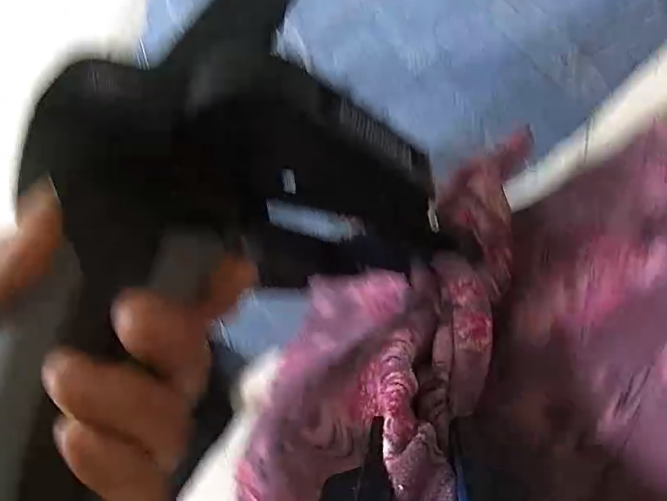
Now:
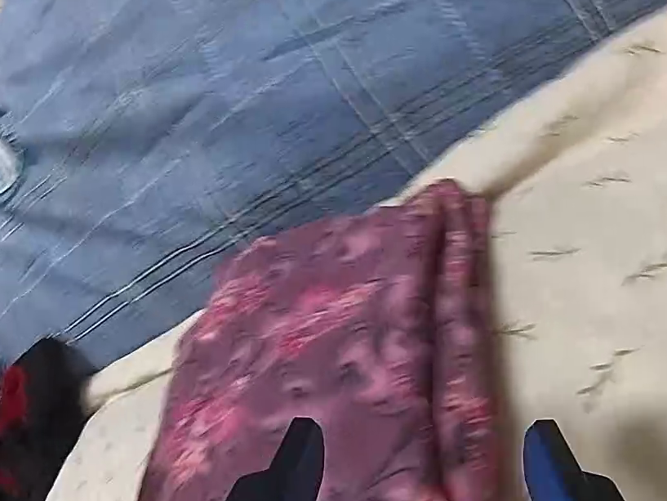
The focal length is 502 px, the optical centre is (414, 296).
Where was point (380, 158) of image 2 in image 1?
[560, 96]
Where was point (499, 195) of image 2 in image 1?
out of view
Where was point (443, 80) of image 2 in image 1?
[610, 18]
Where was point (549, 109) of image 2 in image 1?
out of view
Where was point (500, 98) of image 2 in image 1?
[665, 30]
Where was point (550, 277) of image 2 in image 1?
out of view
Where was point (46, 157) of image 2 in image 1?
hidden
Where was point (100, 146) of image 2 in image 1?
hidden
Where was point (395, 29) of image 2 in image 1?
out of view
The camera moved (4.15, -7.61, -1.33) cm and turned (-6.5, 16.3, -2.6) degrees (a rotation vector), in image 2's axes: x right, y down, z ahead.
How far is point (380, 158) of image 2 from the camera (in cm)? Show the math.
In image 1: (560, 96)
Lens distortion: too large to triangulate
Depth by eye ≈ 33.1 cm
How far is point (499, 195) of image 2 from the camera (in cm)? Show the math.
In image 1: out of view, so can't triangulate
Depth by eye ≈ 29.5 cm
